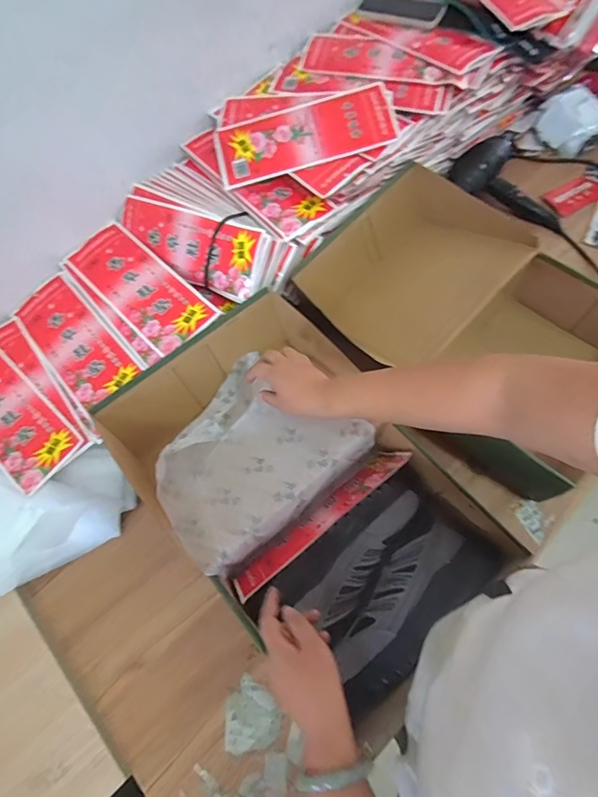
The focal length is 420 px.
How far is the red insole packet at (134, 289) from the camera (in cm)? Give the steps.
Opposite edges: (91, 238), (193, 336)
Actual size ≈ 24.6 cm
Size in the image = √((193 - 91)² + (336 - 238)²) = 141 px
Distance = focal length · actual size / size in the image = 420 · 24.6 / 141 = 73.3 cm
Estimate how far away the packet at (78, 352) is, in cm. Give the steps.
Opposite edges: (34, 292), (116, 392)
Actual size ≈ 21.8 cm
Size in the image = √((116 - 34)² + (392 - 292)²) = 129 px
Distance = focal length · actual size / size in the image = 420 · 21.8 / 129 = 71.0 cm
